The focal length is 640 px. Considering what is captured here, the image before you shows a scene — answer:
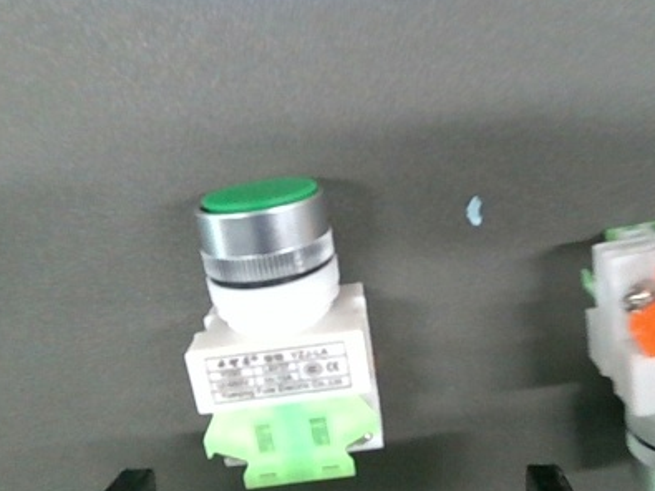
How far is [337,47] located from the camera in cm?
14.0

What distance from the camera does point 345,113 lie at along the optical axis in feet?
0.472

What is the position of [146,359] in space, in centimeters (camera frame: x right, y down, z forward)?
(-4.5, 2.8, 16.3)

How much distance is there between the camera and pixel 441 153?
0.145 meters

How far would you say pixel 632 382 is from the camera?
129mm

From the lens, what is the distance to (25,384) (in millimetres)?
166

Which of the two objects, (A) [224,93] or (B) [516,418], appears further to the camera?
(B) [516,418]

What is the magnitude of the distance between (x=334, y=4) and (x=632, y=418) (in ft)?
0.377

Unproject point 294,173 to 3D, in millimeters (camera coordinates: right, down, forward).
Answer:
(-7, -16, 148)

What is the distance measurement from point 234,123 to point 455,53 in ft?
0.166

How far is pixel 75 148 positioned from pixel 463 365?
0.105m

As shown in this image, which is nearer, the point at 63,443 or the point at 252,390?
the point at 252,390

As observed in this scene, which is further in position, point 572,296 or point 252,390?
point 572,296

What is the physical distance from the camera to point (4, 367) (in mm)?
165

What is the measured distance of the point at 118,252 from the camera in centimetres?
15.5

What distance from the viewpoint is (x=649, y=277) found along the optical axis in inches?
5.01

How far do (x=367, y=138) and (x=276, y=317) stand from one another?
4.5cm
